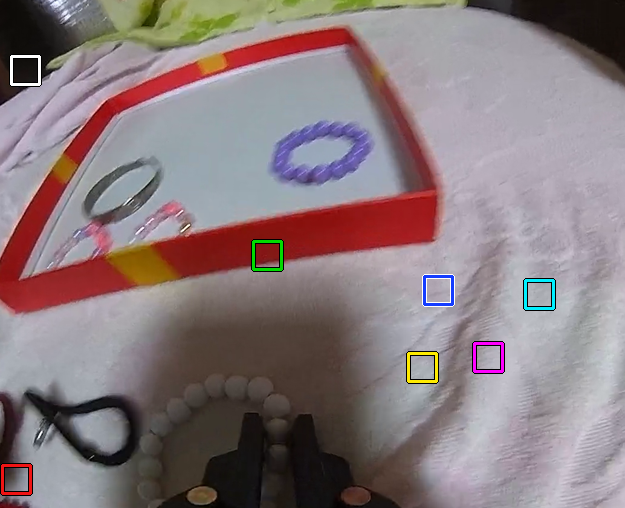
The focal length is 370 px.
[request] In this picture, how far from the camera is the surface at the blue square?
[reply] 149 mm
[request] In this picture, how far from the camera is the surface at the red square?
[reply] 119 mm
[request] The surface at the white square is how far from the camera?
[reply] 693 mm
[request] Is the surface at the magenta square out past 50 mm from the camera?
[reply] yes
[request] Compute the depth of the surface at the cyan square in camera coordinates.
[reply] 139 mm
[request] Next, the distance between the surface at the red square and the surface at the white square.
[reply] 1052 mm
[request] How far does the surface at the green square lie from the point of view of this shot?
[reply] 165 mm
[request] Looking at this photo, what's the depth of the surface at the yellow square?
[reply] 128 mm
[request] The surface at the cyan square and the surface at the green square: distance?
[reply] 122 mm
